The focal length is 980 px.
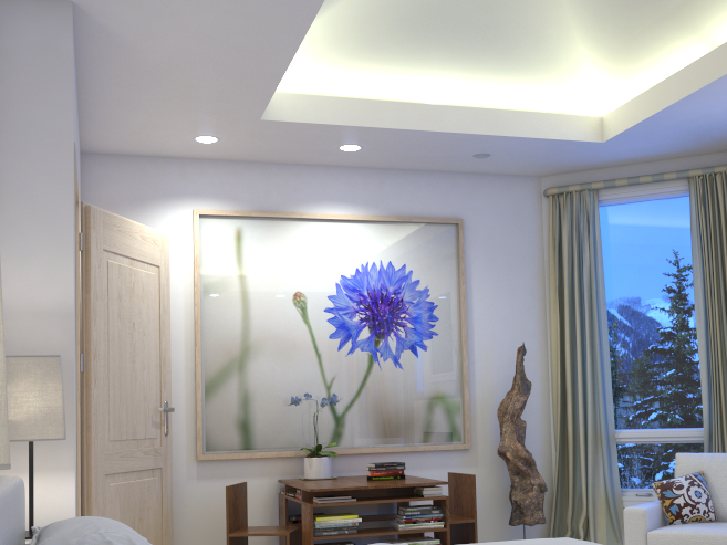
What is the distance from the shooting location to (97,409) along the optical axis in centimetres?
475

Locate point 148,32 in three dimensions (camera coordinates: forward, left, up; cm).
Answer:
(402, 85, 95)

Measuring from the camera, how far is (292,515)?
5.62 m

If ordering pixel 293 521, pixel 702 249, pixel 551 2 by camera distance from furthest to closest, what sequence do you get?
pixel 702 249 → pixel 293 521 → pixel 551 2

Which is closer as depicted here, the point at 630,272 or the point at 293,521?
the point at 293,521

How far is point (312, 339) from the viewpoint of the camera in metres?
5.91

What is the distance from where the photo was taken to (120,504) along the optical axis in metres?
4.88

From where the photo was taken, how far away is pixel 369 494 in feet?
16.9

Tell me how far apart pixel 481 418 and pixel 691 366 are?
1.34 metres

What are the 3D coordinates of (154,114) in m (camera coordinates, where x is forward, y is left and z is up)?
(5.06, 1.04, 0.79)

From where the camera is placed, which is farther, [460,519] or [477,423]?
[477,423]

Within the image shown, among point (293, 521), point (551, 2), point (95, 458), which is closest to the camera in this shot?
point (95, 458)

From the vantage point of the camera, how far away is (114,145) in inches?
220

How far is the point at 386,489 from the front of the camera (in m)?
5.18

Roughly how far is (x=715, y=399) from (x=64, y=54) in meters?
4.08

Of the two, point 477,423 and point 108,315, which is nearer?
point 108,315

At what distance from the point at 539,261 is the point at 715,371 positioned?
1330mm

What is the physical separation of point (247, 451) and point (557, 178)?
266 cm

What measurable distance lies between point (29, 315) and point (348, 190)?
2.89 m

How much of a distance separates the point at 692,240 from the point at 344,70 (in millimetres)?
2356

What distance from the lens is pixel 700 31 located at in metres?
4.80

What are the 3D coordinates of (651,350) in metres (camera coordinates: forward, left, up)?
(6.07, -1.81, -0.49)

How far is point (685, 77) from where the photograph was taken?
4894mm
